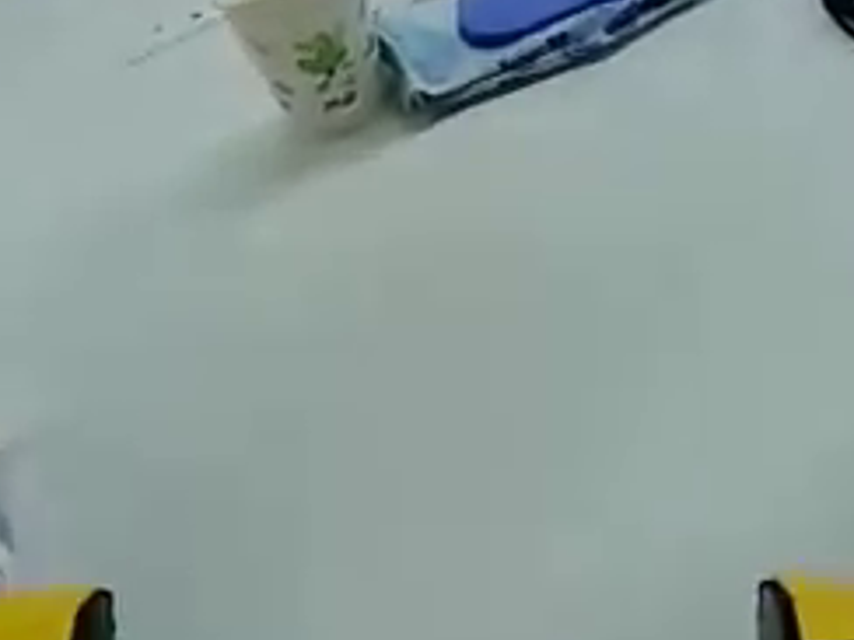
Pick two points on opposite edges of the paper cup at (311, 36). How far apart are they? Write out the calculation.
True size ≈ 6.0 cm
Edges: (246, 52), (372, 22)
Size in the image = √((372 − 246)² + (52 − 22)²) = 130 px
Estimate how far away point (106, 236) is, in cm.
34.6
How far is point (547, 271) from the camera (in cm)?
26.3
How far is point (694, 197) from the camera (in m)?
0.273
